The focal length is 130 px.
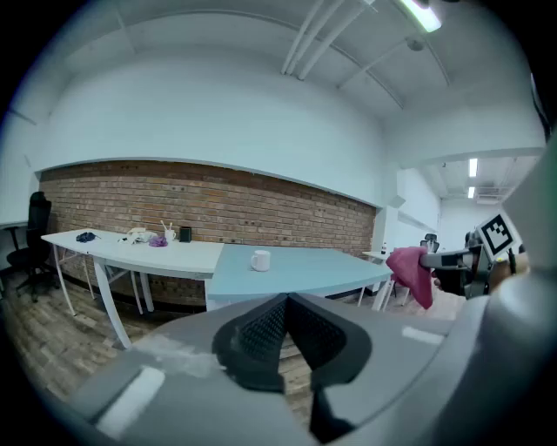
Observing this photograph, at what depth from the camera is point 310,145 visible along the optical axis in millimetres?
1151

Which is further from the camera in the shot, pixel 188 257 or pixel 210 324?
pixel 188 257

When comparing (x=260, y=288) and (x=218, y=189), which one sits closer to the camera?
(x=260, y=288)

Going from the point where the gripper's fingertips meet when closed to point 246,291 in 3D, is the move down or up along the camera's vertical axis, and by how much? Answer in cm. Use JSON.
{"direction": "down", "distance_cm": 17.8}

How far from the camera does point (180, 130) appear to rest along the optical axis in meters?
0.78

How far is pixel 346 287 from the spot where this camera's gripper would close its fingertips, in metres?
0.62

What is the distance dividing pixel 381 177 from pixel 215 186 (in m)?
2.09

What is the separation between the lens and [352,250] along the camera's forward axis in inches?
62.98

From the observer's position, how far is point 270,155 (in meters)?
1.04

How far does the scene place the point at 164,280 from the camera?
3.092 feet

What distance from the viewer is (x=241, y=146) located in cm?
95.9

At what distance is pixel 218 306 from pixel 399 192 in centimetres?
220.1

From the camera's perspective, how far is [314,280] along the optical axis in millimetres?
592

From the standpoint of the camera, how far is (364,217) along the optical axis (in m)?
1.63

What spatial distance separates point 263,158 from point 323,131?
29.79 inches

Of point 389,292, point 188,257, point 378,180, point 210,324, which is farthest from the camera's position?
point 378,180

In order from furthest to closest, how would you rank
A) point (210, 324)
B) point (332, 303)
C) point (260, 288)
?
1. point (260, 288)
2. point (332, 303)
3. point (210, 324)

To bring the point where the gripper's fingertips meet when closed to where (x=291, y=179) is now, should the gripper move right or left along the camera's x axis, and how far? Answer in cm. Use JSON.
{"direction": "right", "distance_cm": 8.7}

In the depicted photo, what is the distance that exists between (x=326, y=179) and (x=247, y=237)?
0.96 m

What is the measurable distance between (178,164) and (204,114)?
0.48m

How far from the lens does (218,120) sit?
867mm

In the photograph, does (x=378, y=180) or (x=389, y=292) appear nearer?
(x=389, y=292)

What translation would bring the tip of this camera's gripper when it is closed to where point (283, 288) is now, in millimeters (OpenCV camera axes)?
(-1, 190, 376)

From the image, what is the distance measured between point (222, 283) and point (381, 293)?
3.481ft

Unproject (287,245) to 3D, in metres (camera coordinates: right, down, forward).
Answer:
(0.061, 0.185, 1.300)

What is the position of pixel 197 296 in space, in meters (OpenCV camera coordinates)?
(-0.808, 0.677, 1.057)

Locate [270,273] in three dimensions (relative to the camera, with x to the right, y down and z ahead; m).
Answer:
(-0.056, 0.230, 0.628)
